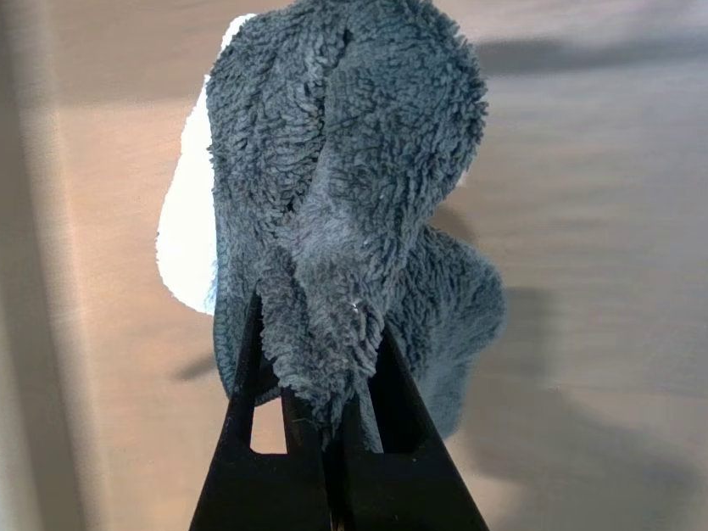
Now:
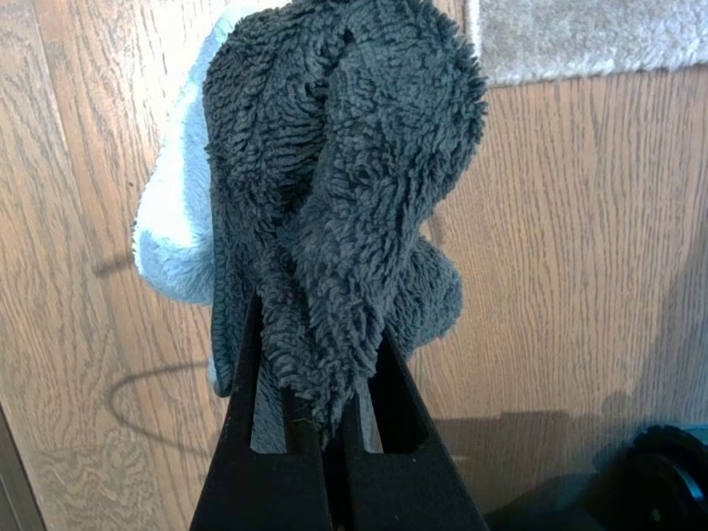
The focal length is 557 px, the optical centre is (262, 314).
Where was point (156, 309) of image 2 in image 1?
out of view
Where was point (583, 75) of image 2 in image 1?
out of view
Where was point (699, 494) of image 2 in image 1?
out of view
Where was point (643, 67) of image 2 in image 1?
out of view
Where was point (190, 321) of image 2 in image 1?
out of view
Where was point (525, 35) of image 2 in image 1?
out of view
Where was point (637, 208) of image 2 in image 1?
out of view
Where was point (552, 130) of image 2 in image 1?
out of view
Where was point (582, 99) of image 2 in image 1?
out of view
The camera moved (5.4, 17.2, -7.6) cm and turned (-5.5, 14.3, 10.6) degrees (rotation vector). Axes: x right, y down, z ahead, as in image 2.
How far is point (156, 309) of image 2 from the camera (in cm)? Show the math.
Match in image 1: out of view, so can't triangulate
Depth by eye ≈ 45.6 cm
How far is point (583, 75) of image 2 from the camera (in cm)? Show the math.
Match in image 1: out of view, so can't triangulate
Depth by eye ≈ 37.7 cm
